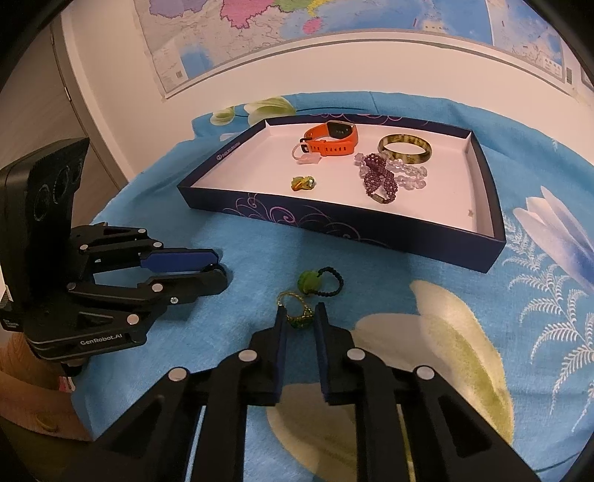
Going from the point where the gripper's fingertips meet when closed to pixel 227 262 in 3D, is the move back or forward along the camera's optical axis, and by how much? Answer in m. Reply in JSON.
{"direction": "forward", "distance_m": 0.044}

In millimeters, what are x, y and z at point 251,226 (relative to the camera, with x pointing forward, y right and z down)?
(193, -41, -26)

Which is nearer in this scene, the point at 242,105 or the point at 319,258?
the point at 319,258

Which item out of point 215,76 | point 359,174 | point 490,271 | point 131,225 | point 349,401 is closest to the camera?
point 349,401

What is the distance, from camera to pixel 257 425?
9.4 centimetres

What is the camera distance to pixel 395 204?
17.0 centimetres

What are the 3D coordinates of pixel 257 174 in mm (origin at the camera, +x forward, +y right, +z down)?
(248, -47, -95)

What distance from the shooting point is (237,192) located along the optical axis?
0.176 m

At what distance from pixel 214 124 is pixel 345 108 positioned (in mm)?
333

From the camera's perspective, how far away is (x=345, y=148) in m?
0.226

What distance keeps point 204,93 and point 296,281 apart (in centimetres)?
55.5

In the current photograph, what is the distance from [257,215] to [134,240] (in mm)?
109

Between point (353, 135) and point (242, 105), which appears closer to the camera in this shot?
point (353, 135)

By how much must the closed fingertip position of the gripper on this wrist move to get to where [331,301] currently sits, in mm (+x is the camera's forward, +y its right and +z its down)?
(4, 19, -10)

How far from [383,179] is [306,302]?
12.0cm

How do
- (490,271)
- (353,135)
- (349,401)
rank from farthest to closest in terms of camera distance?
(353,135) → (490,271) → (349,401)

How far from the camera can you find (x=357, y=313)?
0.406 ft

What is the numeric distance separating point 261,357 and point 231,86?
1.732 feet

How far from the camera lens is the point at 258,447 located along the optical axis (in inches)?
3.37

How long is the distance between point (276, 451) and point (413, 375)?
79 mm

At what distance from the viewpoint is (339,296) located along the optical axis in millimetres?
133

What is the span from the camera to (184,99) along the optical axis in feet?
1.508

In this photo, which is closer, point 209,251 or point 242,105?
point 209,251

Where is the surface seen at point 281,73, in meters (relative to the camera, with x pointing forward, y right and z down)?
(0.320, -0.031, -0.338)

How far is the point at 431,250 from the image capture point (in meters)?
0.126

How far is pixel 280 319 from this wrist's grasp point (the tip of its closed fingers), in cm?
2.6

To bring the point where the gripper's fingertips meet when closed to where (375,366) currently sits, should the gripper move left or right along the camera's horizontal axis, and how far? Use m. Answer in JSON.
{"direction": "right", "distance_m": 0.026}
